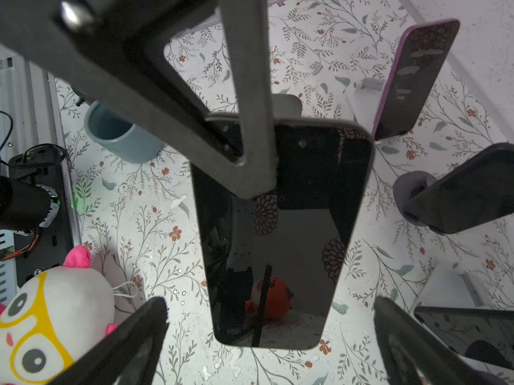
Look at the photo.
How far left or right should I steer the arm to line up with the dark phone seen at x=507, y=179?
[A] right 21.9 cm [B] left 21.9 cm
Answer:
A
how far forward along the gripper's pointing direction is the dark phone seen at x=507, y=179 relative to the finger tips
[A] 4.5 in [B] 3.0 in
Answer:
A
